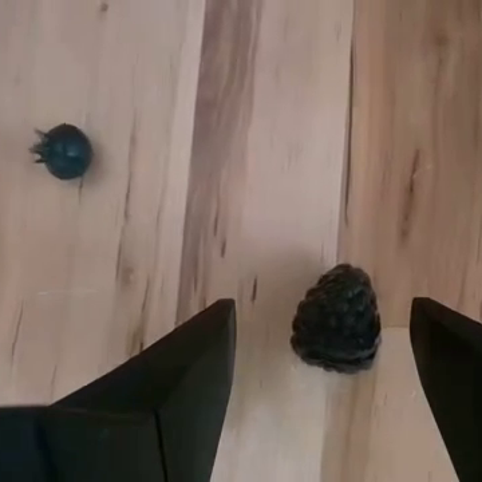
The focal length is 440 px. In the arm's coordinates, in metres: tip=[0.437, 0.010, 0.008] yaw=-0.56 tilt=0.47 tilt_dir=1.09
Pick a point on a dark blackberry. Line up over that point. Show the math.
Dark blackberry: at (336, 317)
Going straight down, the gripper lands at: (330, 315)
Error right in the image ≈ 0.001 m
Error up in the image ≈ 0.000 m
Image right, in the arm's axes = (cos(yaw), sin(yaw)) = (cos(-0.56), sin(-0.56)) = (0.847, -0.531)
Image up, in the arm's axes = (-sin(yaw), cos(yaw)) = (0.531, 0.847)
Move = error right × image right + error up × image up = 0.001 × (0.847, -0.531) + 0.000 × (0.531, 0.847) = (0.001, -0.001) m
New position = tip + move = (0.437, 0.010) + (0.001, -0.001) = (0.438, 0.009) m
Length of the move = √(0.001² + (-0.001)²) = 0.001 m
Already lined up (within 0.02 m)? 0.001 < 0.02, so yes
